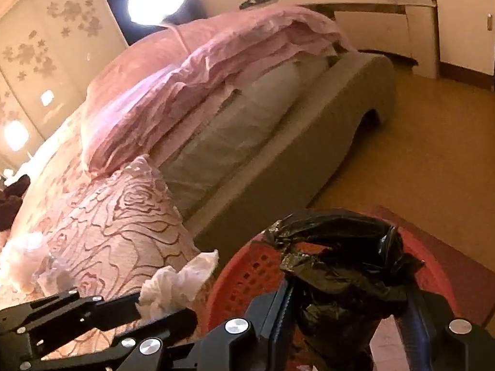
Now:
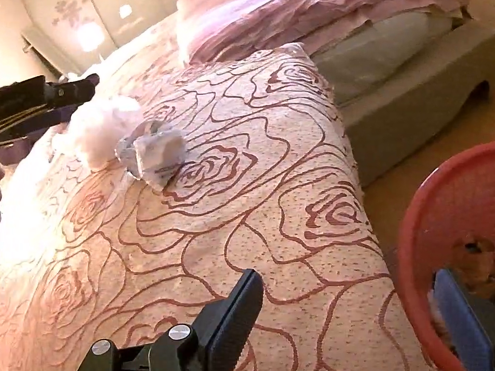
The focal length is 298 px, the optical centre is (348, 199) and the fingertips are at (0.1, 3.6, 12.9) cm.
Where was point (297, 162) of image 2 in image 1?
[121, 285]
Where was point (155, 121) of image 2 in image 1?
[52, 255]
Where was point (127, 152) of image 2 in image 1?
[37, 286]
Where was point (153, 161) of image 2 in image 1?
[53, 291]
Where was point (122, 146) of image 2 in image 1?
[34, 280]
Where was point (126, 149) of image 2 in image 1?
[36, 283]
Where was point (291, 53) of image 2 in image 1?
[133, 172]
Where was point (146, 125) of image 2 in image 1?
[46, 260]
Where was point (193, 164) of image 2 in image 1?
[76, 288]
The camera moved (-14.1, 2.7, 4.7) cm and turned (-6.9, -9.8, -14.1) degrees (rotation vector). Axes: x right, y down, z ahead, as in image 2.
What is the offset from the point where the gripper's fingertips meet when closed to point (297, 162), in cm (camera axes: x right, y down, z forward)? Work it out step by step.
In image 1: (121, 285)
Lens distortion: too large to triangulate
Depth ~ 18.8 cm
Right of the camera = (x - centre x) * depth / focal length = (297 - 348) * 18.8 / 298 = -3.2 cm
Down from the camera = (y - centre y) * depth / focal length = (162 - 199) * 18.8 / 298 = -2.3 cm
From the fingertips = (right, down, depth) - fingertips = (-3.2, -2.3, 18.8) - (0.1, 3.6, 12.9) = (-3.3, -5.9, 5.9) cm
Is that point where the fingertips would close? no
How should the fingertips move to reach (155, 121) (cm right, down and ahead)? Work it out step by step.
In image 1: (52, 255)
Lens distortion: too large to triangulate
Depth ~ 22.1 cm
Right of the camera ~ -17.5 cm
Down from the camera ~ -7.1 cm
From the fingertips = (right, down, depth) - fingertips = (-17.5, -7.1, 22.1) - (0.1, 3.6, 12.9) = (-17.6, -10.7, 9.2) cm
Is that point where the fingertips would close? no
